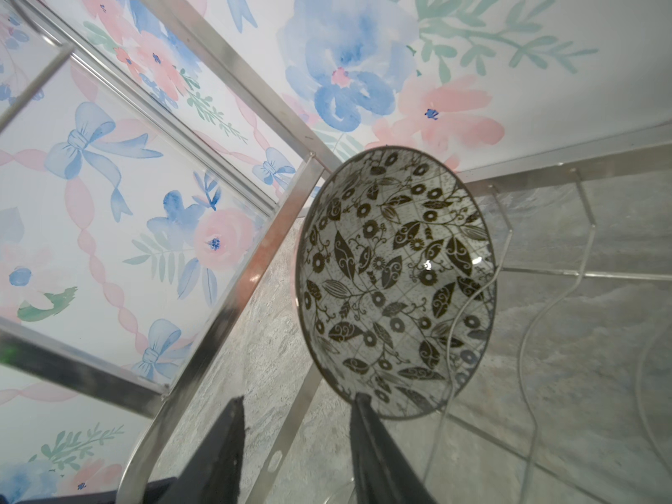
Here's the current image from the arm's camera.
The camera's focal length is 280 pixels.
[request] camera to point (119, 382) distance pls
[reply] 4.7 in.
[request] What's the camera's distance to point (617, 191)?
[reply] 7.9 in.
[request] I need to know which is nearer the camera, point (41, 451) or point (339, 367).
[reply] Point (339, 367).
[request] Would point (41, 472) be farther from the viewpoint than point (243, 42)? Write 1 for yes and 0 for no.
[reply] 1
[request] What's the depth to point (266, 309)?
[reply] 17.5 in.
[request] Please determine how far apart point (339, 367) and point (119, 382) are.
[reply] 4.1 in.
